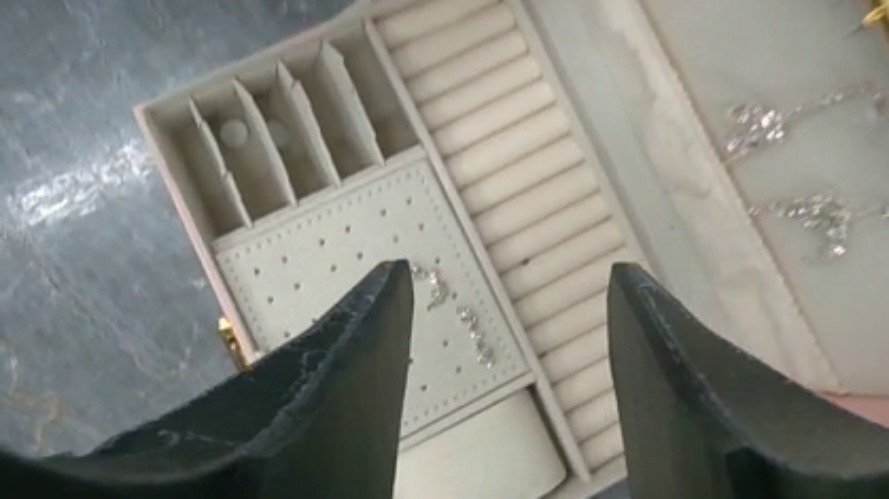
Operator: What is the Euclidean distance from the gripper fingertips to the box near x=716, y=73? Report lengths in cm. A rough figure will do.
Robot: 18 cm
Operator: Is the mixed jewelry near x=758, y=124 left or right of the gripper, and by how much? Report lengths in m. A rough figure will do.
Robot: right: 0.09 m
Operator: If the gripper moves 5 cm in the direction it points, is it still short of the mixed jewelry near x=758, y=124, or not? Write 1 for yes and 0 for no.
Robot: 1
